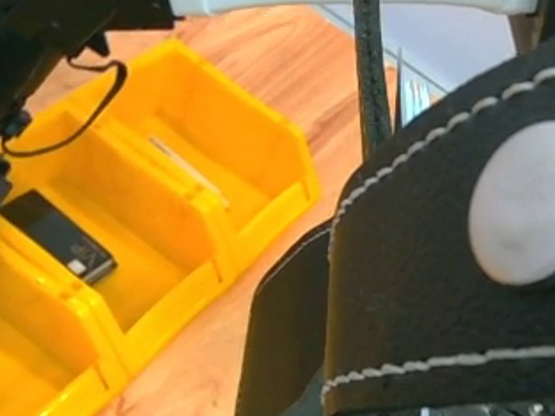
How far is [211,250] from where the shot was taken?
0.590 metres

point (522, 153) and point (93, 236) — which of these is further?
point (93, 236)

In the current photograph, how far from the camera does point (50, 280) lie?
50.6cm

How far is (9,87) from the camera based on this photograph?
1.371 feet

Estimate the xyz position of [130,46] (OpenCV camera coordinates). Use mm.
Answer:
(-136, -153, 778)

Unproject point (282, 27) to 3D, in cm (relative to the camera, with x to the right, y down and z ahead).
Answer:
(1.0, -19.7, 86.4)

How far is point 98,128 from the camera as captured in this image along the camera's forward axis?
598mm

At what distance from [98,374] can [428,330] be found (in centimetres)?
48.1

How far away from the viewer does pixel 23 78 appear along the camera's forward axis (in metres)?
0.418

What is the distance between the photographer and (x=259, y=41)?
0.839m

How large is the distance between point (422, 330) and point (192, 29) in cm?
78.8

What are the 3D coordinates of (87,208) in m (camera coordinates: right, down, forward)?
(-0.147, 0.001, 0.643)

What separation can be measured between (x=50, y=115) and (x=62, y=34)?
0.229 metres

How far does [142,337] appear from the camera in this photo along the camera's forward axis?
538mm

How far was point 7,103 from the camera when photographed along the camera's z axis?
1.400ft

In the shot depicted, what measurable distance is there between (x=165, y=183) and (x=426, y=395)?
1.740ft

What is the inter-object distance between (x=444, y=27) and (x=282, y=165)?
0.362 metres

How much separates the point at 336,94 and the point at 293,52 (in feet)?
0.224

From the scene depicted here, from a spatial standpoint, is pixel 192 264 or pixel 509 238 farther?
pixel 192 264

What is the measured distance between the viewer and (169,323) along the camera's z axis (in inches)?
21.96
